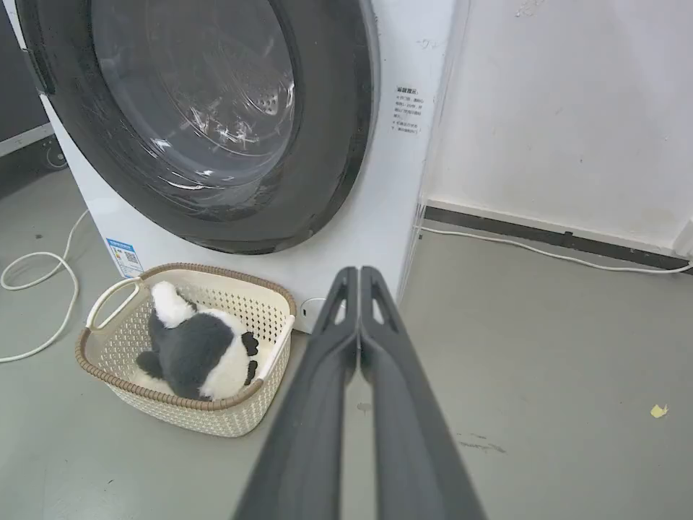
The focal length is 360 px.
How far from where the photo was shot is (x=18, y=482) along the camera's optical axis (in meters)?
0.501

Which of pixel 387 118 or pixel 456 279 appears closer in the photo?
pixel 387 118

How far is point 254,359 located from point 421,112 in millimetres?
479

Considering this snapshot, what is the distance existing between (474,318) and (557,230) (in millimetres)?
395

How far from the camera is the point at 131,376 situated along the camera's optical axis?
61.2 cm

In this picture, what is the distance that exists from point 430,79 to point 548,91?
1.932 ft

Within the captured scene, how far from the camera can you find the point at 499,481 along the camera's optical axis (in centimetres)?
53.4

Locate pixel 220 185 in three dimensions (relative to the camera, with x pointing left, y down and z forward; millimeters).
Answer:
(187, -110, 525)

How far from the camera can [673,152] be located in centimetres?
76.3

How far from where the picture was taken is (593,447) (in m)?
0.572

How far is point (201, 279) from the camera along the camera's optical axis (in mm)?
651

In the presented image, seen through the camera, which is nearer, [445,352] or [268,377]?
[268,377]

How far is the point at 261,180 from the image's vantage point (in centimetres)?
48.1

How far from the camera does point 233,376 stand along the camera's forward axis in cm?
56.0

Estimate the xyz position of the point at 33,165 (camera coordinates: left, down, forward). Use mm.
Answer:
(1138, -345, 1257)

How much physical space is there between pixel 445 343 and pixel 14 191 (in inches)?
55.04

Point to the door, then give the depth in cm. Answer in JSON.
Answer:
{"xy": [338, 123], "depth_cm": 36.9}
